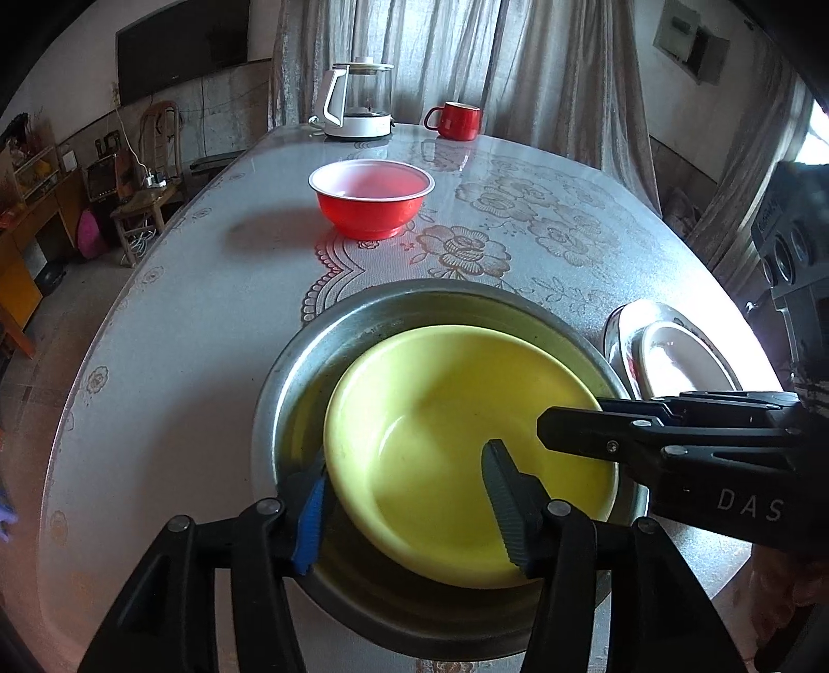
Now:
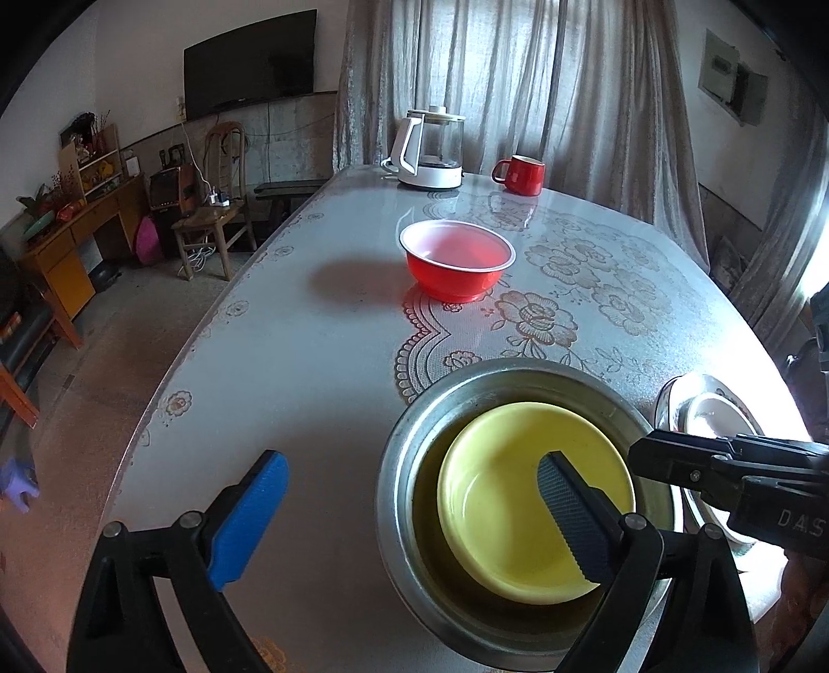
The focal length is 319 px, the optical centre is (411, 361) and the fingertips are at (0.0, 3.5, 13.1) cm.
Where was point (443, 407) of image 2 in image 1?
[336, 337]
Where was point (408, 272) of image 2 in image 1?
[321, 214]
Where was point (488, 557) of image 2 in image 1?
[413, 529]
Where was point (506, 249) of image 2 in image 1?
[424, 179]
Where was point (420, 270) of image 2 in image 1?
[331, 209]
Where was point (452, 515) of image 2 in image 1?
[349, 477]
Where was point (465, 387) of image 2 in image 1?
[362, 313]
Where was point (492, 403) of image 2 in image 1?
[398, 330]
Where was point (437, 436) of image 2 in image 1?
[332, 371]
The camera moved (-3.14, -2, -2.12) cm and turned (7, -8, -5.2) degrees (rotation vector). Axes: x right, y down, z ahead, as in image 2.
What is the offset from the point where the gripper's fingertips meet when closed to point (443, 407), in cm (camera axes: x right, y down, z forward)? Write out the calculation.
Same point in image 1: (336, 337)
Lens distortion: small
With the camera's turn undone = (336, 337) rotated by (-7, 8, 5.2) degrees = (383, 372)
Disparity in x = 383 − 443 = -60 px
Pixels from centre = 383 − 411 = -28 px
Depth = (focal length × move right − pixels from centre × move ahead) ÷ disparity = (319 × (-3.14) − (-28) × (-2.12)) ÷ (-60) = (-1001.66 − 59.36) ÷ (-60) = -1061.02 ÷ (-60) = 17.7 cm
Right of the camera = (x − centre x) × depth ÷ focal length = (443 − 411) × 17.7 ÷ 319 = 1.8 cm
Down from the camera = (y − centre y) × depth ÷ focal length = (407 − 361) × 17.7 ÷ 319 = 2.6 cm
From the fingertips = (right, down, depth) − fingertips = (1.8, 2.6, 17.7) − (0.0, 3.5, 13.1) = (1.8, -0.9, 4.6) cm
Is that point where the fingertips would close? no
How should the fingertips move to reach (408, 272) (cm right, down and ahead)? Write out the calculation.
Same point in image 1: (321, 214)
Lens distortion: too large to triangulate
Estimated depth ≈ 35.4 cm
Right of the camera ≈ -0.4 cm
Down from the camera ≈ -10.2 cm
From the fingertips = (right, down, depth) − fingertips = (-0.4, -10.2, 35.4) − (0.0, 3.5, 13.1) = (-0.4, -13.7, 22.3) cm
Is that point where the fingertips would close? no
